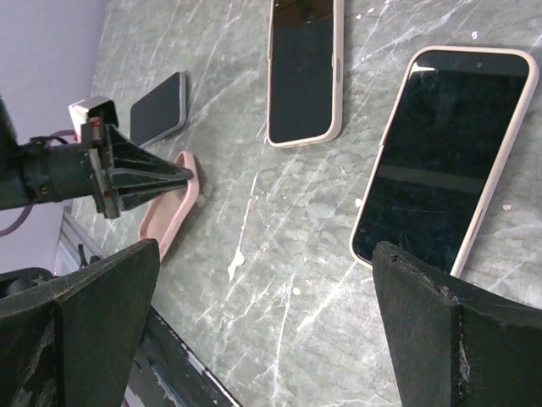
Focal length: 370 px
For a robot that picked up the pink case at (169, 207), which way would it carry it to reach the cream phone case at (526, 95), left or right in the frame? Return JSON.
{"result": "right"}

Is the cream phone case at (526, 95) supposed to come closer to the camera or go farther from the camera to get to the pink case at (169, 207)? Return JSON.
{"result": "farther"}

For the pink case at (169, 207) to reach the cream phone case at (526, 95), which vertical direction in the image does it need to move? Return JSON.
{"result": "up"}

